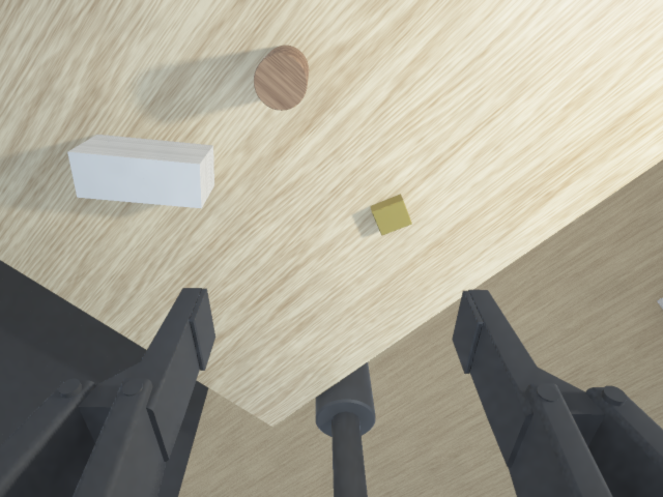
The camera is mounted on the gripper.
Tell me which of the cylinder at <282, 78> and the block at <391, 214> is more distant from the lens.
The block.
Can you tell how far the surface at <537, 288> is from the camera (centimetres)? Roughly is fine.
162 cm.
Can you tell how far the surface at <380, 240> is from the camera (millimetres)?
489 mm.
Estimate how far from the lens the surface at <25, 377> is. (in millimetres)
680 mm.
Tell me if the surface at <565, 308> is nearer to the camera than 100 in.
Yes.
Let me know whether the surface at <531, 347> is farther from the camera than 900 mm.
Yes.
